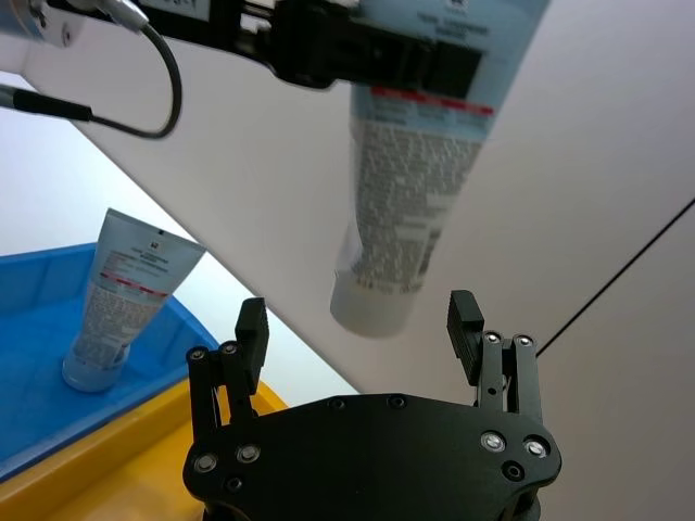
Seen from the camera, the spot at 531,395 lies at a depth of 137 millimetres.
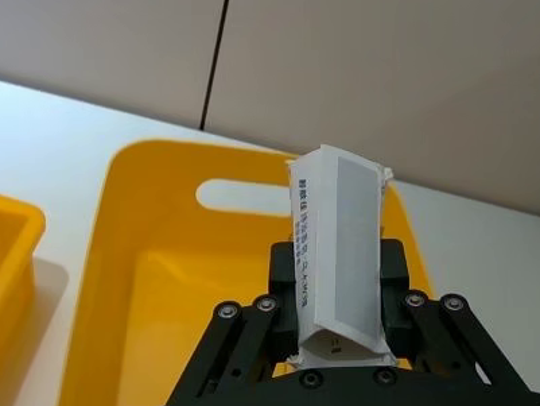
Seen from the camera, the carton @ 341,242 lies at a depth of 154 millimetres.
